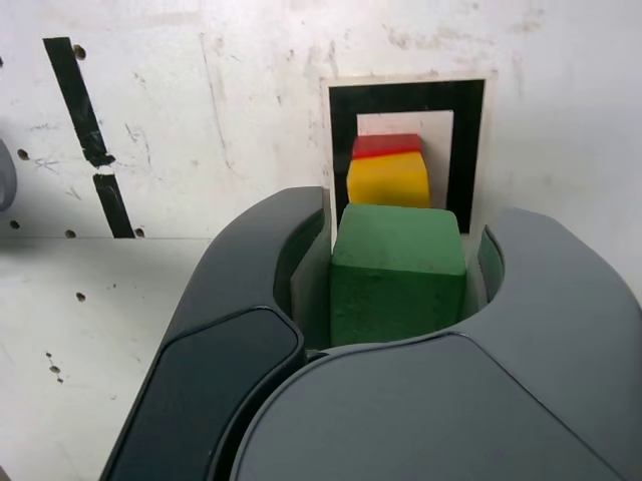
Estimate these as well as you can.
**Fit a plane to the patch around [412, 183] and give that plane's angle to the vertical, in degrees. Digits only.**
66

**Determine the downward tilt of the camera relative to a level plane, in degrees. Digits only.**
62

